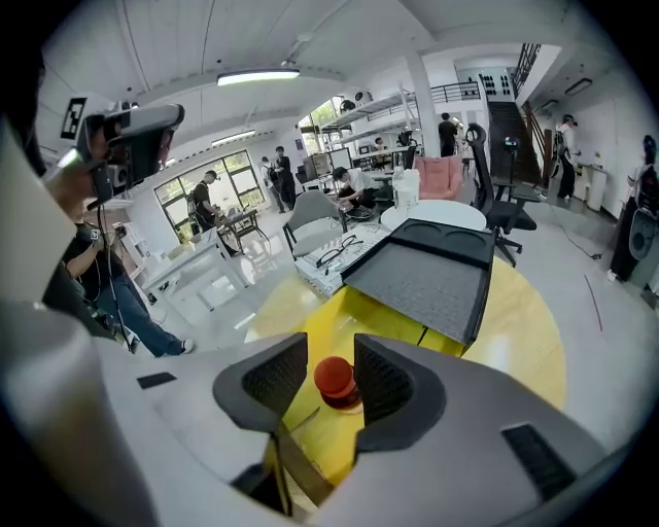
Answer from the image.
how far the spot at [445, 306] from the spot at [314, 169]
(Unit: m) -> 3.258
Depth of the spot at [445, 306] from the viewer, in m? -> 0.181
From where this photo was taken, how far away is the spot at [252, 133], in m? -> 3.438
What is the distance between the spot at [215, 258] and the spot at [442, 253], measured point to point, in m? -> 1.184
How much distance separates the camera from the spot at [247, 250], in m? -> 2.972
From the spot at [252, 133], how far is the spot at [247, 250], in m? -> 3.472
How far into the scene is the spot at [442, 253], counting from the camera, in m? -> 0.248
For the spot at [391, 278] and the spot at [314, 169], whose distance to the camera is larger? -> spot at [314, 169]
